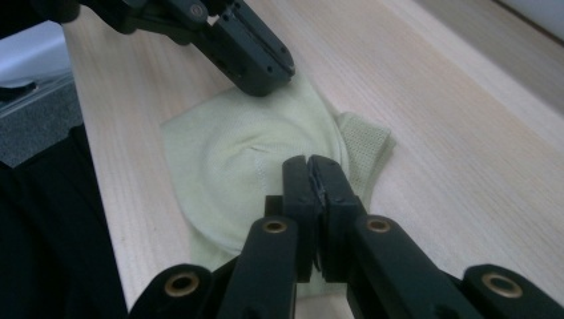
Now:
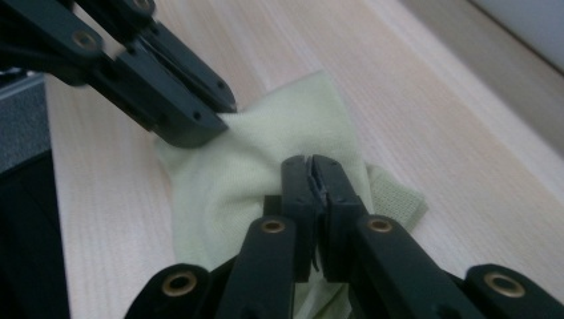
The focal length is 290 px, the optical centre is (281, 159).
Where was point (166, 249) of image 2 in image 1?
[178, 160]
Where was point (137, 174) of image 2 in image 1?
[150, 110]
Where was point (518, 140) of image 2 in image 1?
[460, 55]
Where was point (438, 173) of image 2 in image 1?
[395, 85]
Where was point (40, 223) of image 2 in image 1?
[65, 187]
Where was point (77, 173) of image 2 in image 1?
[101, 114]
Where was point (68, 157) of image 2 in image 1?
[92, 104]
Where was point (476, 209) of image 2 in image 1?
[427, 107]
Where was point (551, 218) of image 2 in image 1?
[485, 108]
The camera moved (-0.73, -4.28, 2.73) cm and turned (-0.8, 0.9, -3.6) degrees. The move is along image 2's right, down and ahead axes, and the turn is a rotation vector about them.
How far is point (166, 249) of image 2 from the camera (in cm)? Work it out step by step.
Same point in image 1: (178, 160)
Lens distortion: small
Without the rotation = (178, 160) rotated by (0.8, -0.9, 3.6) degrees = (173, 149)
Disparity in y = 149 - 249 = -100 px
Pixels from centre = 149 - 159 = -10 px
Depth = (focal length * move down - pixels from centre * move ahead) / disparity = (290 * (-4.28) - (-10) * 2.73) / (-100) = (-1241.2 - (-27.3)) / (-100) = -1213.9 / (-100) = 12.1 cm
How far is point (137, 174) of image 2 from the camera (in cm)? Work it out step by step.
Same point in image 1: (150, 110)
Lens distortion: small
Without the rotation = (150, 110) rotated by (0.8, -0.9, 3.6) degrees = (148, 97)
Disparity in y = 97 - 174 = -77 px
Pixels from centre = 97 - 159 = -62 px
Depth = (focal length * move down - pixels from centre * move ahead) / disparity = (290 * (-4.28) - (-62) * 2.73) / (-77) = (-1241.2 - (-169.26)) / (-77) = -1071.94 / (-77) = 13.9 cm
